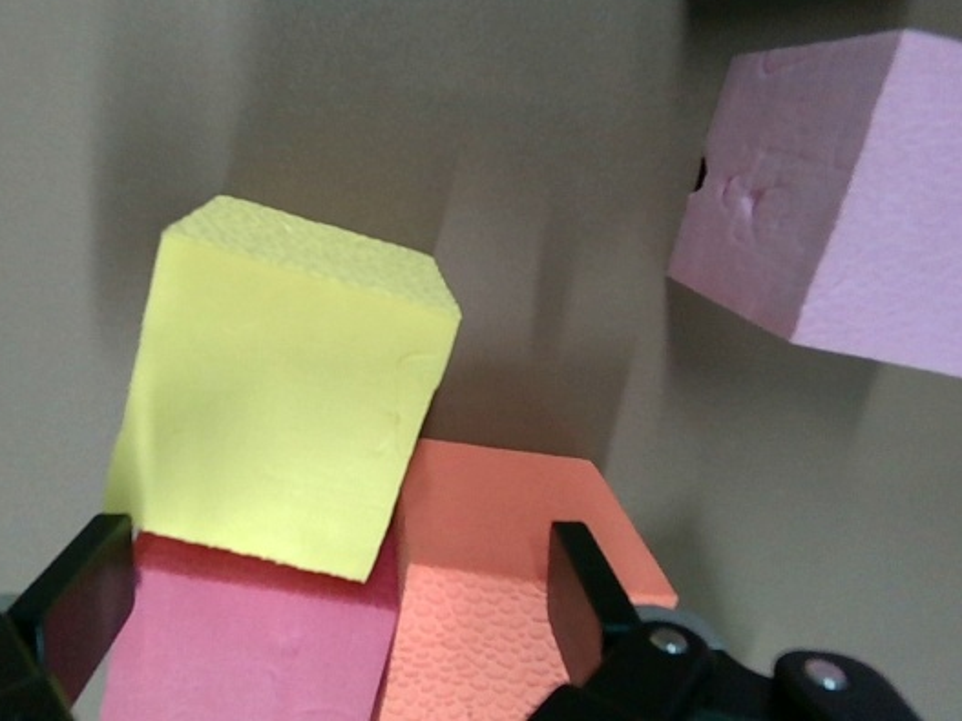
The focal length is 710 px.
> Camera view: the pink block located at (824, 227) left or right of the gripper?
To line up with the pink block located at (824, 227), the gripper must shift right.
> Across and up/down, how far is the orange block located at (475, 652) from where the TCP is pointing in inches?
Depth aside, aligning with the orange block located at (475, 652) needs a move of 1.2 inches to the right and 0.6 inches down.
> Euclidean distance, fingertips → the yellow block located at (296, 336) in inches?
Measured at the fingertips, my distance to the yellow block located at (296, 336) is 2.4 inches.
